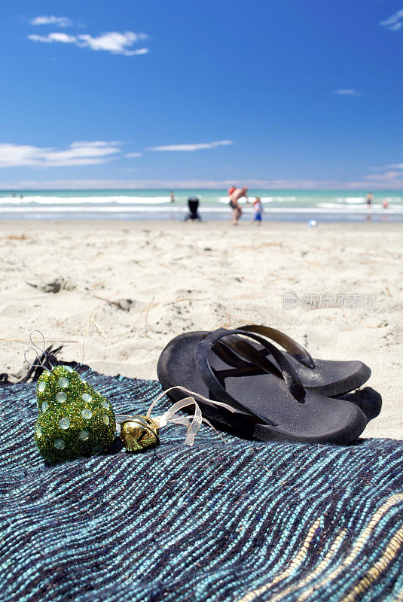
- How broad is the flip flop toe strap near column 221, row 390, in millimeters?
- About 82 millimeters, judging by the image.
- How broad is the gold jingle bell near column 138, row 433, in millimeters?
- About 34 millimeters, judging by the image.
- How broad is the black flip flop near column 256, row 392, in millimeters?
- About 100 millimeters, judging by the image.
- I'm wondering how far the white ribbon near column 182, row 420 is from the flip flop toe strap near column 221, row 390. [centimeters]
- Roughly 5 centimeters in a straight line.
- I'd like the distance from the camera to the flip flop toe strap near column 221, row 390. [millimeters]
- Approximately 626 millimeters.
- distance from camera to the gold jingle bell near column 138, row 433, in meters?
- That's 0.58 meters.
